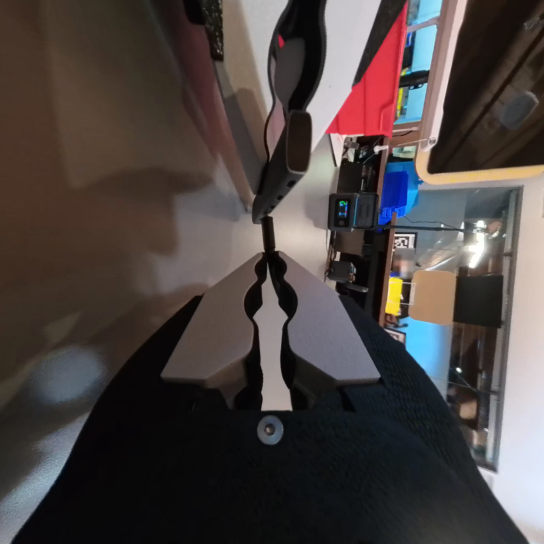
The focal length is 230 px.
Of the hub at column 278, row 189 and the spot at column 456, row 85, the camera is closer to the hub at column 278, row 189.
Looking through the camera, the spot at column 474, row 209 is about 332.7 cm away.
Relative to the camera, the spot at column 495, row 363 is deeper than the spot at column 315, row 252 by 260.4 cm.
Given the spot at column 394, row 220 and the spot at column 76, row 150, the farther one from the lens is the spot at column 394, row 220.
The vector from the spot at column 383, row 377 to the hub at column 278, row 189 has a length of 7.8 cm.
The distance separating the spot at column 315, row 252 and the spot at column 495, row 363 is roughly 408.0 cm.
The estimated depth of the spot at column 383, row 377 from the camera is 6.5 cm.
